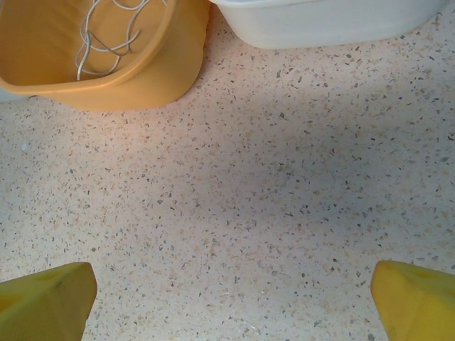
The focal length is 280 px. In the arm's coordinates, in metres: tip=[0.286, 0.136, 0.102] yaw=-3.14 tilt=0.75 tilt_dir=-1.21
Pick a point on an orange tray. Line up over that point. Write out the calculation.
Orange tray: at (142, 84)
Spot straight below the gripper: (277, 258)
Gap right in the image ≈ -0.072 m
Gap up in the image ≈ 0.108 m
Image right, in the arm's axes = (cos(yaw), sin(yaw)) = (cos(-3.14), sin(-3.14)) = (-1.000, -0.002)
Image up, in the arm's axes = (-sin(yaw), cos(yaw)) = (0.002, -1.000)
Move = gap right * image right + gap up * image up = -0.072 * (-1.000, -0.002) + 0.108 * (0.002, -1.000) = (0.072, -0.108) m
New position = tip + move = (0.286, 0.136) + (0.072, -0.108) = (0.358, 0.028) m
Distance to move = sqrt(0.072^2 + (-0.108)^2) = 0.130 m
Lined up already (within 0.02 m)? 0.130 >= 0.02, so no
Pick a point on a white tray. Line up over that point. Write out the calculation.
White tray: at (320, 24)
Spot straight below the gripper: (277, 258)
Gap right in the image ≈ 0.037 m
Gap up in the image ≈ 0.132 m
Image right, in the arm's axes = (cos(yaw), sin(yaw)) = (cos(-3.14), sin(-3.14)) = (-1.000, -0.002)
Image up, in the arm's axes = (-sin(yaw), cos(yaw)) = (0.002, -1.000)
Move = gap right * image right + gap up * image up = 0.037 * (-1.000, -0.002) + 0.132 * (0.002, -1.000) = (-0.037, -0.132) m
New position = tip + move = (0.286, 0.136) + (-0.037, -0.132) = (0.249, 0.004) m
Distance to move = sqrt((-0.037)^2 + (-0.132)^2) = 0.137 m
Lined up already (within 0.02 m)? 0.137 >= 0.02, so no
